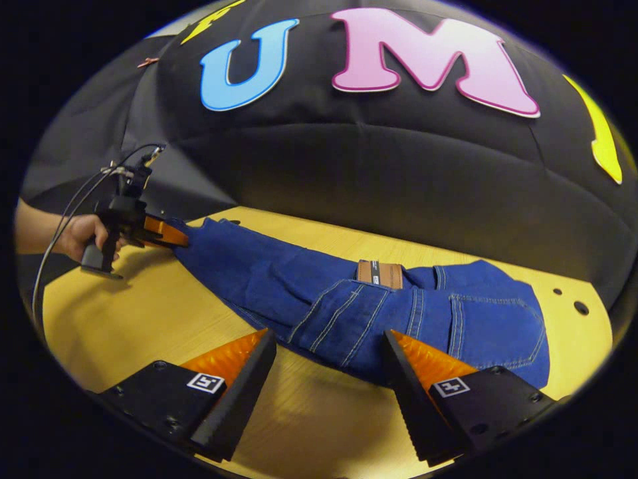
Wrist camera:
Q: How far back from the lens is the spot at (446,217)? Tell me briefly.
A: About 36.1 cm from the camera.
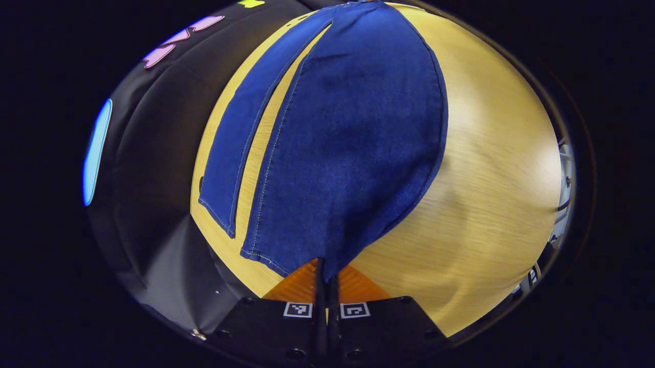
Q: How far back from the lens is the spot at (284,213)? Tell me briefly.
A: About 16.7 cm from the camera.
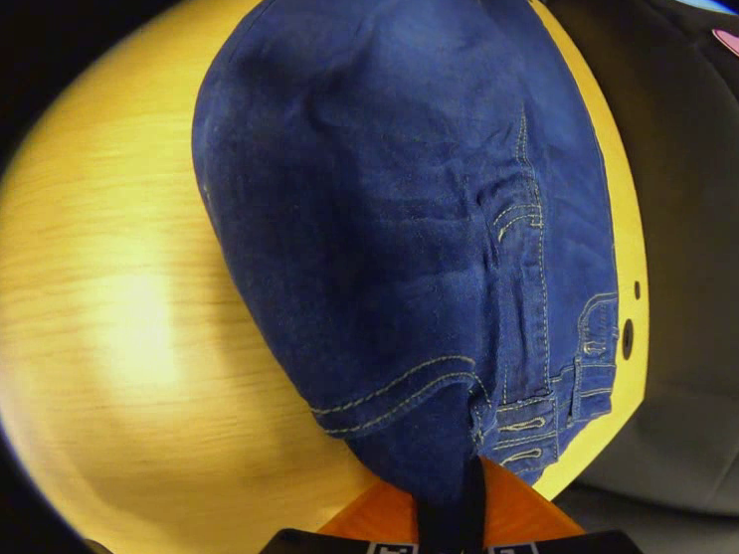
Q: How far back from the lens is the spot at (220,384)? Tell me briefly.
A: About 9.3 cm from the camera.
